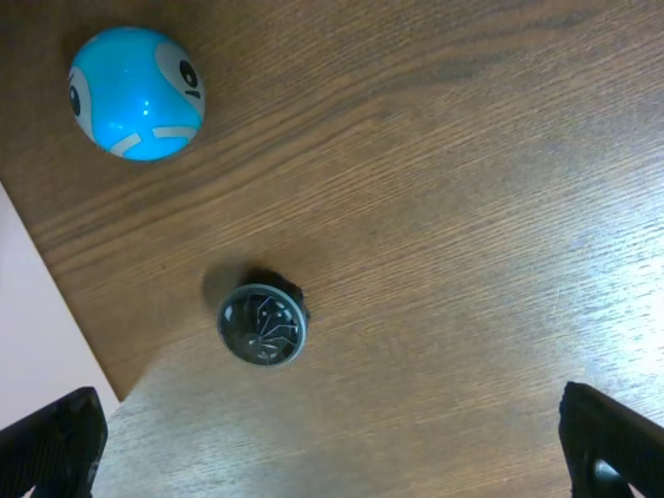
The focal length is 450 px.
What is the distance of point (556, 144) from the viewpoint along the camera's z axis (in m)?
0.226

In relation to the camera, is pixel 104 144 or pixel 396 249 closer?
pixel 104 144

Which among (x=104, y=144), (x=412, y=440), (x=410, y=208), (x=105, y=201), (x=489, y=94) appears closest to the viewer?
(x=104, y=144)

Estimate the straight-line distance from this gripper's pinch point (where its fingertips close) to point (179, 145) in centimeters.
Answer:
16.5

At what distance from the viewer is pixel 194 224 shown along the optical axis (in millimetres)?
265

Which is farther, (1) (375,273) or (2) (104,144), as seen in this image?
(1) (375,273)

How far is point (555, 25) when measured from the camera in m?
0.210

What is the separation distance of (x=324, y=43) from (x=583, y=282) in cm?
18.7

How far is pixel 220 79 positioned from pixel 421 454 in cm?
26.1

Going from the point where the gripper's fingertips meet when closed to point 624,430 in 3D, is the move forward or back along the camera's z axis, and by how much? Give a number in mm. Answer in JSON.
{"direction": "back", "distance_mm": 20}

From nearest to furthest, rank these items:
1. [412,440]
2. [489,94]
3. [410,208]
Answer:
[489,94] → [410,208] → [412,440]

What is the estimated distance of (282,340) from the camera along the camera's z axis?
0.254 meters

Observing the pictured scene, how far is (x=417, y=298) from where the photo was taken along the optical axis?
10.28 inches

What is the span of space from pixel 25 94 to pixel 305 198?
17.4 cm

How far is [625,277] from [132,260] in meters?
0.285

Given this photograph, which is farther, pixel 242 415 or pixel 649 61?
pixel 242 415

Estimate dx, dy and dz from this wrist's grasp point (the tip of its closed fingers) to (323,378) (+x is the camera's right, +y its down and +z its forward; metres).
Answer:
(-0.003, 0.048, 0.192)

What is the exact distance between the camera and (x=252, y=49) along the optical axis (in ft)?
0.757

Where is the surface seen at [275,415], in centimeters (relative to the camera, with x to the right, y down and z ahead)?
(-3.8, 11.2, 30.1)

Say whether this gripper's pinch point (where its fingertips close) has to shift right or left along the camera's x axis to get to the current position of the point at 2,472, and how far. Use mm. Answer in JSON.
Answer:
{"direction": "left", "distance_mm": 47}

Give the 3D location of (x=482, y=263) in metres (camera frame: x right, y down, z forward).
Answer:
(0.083, 0.008, 0.250)

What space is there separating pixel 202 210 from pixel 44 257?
11.7 centimetres

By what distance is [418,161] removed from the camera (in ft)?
0.779

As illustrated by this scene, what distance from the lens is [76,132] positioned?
0.257 meters

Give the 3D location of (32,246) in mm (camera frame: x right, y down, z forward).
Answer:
(-188, -1, 275)

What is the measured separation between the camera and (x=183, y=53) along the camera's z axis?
209 mm

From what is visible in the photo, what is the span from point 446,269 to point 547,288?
5.6 centimetres
